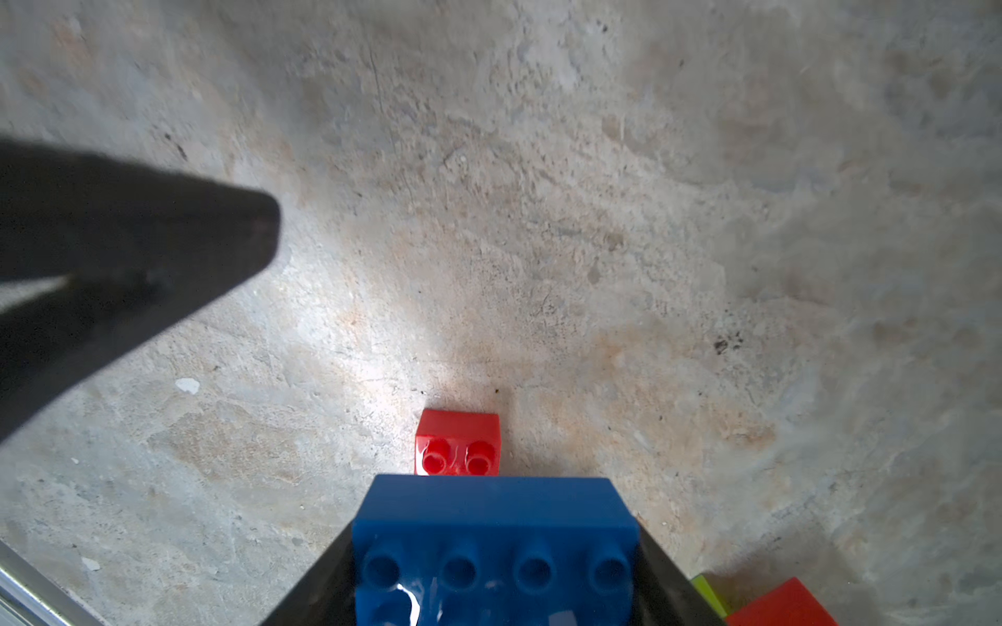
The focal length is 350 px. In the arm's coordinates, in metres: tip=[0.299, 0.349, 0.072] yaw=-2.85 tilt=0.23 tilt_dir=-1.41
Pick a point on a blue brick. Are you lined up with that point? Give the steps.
Blue brick: at (481, 551)
Spot straight below the gripper: (489, 530)
Offset right in the picture ≈ -0.002 m
Offset up in the picture ≈ 0.013 m (as if seen from straight overhead; perspective puts the point's pixel below the landing spot)
Picture right, in the arm's axes = (cos(yaw), sin(yaw)) = (cos(-2.85), sin(-2.85)) = (-0.958, -0.287)
Picture up, in the arm's axes = (-sin(yaw), cos(yaw)) = (0.287, -0.958)
Move = offset right × picture right + offset up × picture up = -0.002 × (-0.958, -0.287) + 0.013 × (0.287, -0.958) = (0.006, -0.012) m
New position = tip + move = (0.299, 0.349) + (0.006, -0.012) = (0.305, 0.337) m
Distance to move = √(0.006² + (-0.012)²) = 0.013 m
Lined up (within 0.02 m)? 0.013 < 0.02, so yes
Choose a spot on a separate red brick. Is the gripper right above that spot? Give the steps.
Separate red brick: at (457, 440)
Spot straight below the gripper: (489, 530)
Offset right in the picture ≈ -0.011 m
Offset up in the picture ≈ 0.002 m
Picture right, in the arm's axes = (cos(yaw), sin(yaw)) = (cos(-2.85), sin(-2.85)) = (-0.958, -0.287)
Picture up, in the arm's axes = (-sin(yaw), cos(yaw)) = (0.287, -0.958)
Move = offset right × picture right + offset up × picture up = -0.011 × (-0.958, -0.287) + 0.002 × (0.287, -0.958) = (0.011, 0.001) m
New position = tip + move = (0.299, 0.349) + (0.011, 0.001) = (0.310, 0.350) m
Distance to move = √(0.011² + 0.001²) = 0.011 m
Lined up (within 0.02 m)? 0.011 < 0.02, so yes
